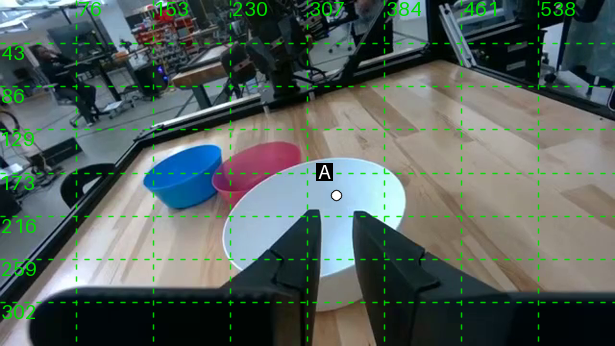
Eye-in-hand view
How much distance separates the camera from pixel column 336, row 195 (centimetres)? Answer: 32.5 cm.
